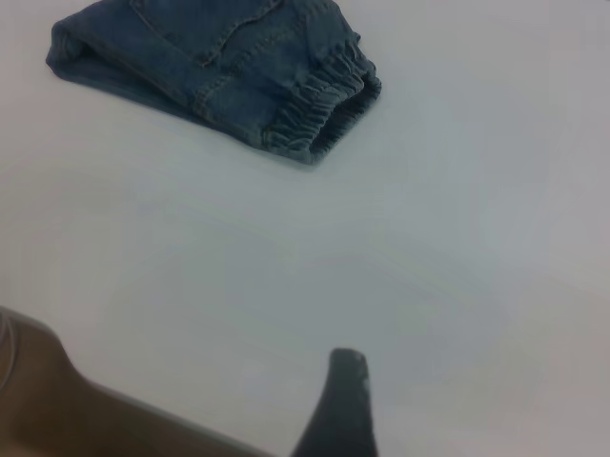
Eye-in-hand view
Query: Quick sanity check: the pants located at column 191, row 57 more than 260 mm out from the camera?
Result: yep
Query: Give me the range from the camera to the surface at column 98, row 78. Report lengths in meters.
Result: 0.559 m
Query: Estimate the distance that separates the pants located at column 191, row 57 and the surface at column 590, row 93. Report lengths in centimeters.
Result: 39.1 cm
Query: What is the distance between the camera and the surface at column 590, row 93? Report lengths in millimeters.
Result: 578 mm
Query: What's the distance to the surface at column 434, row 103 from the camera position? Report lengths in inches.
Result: 22.2 in
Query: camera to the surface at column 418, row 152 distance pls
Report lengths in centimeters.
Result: 53.1 cm
